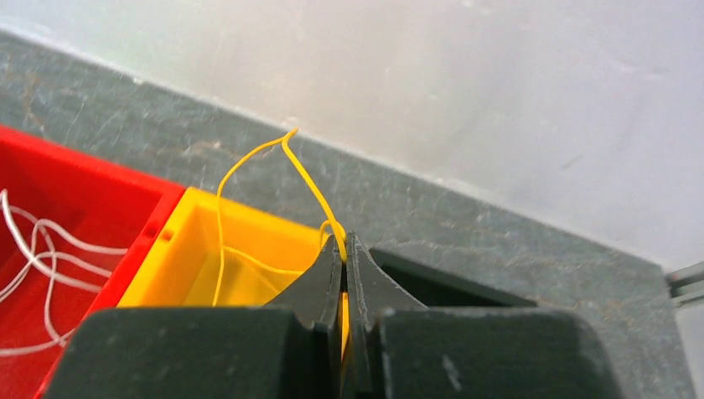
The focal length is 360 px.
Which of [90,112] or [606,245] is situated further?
[606,245]

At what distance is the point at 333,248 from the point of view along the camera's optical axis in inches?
4.93

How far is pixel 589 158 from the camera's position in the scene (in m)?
0.312

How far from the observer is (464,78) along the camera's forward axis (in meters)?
0.280

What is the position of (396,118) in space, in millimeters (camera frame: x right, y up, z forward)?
(40, 73, 328)

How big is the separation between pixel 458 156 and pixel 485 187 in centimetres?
5.3

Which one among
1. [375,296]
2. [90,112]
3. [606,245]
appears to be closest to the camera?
[375,296]

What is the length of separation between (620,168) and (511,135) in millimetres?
99

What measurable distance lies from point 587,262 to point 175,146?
0.422 meters

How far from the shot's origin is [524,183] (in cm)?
35.5

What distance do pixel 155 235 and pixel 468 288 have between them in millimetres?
195

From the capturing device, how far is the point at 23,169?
22.4cm

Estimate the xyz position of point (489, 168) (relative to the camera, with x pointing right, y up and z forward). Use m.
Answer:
(0.132, 0.030, 0.350)

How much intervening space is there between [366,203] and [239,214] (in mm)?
149

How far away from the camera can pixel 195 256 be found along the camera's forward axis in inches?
9.65

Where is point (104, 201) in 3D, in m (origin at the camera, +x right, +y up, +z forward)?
(-0.167, -0.001, 0.241)

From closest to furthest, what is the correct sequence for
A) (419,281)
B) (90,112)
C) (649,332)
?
(419,281)
(90,112)
(649,332)

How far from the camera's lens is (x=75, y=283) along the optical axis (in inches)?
9.62

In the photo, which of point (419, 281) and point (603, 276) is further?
point (603, 276)

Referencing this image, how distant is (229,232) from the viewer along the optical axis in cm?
23.9

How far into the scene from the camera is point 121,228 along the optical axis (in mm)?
268

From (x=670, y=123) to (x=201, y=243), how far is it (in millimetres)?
351

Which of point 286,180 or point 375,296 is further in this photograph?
point 286,180
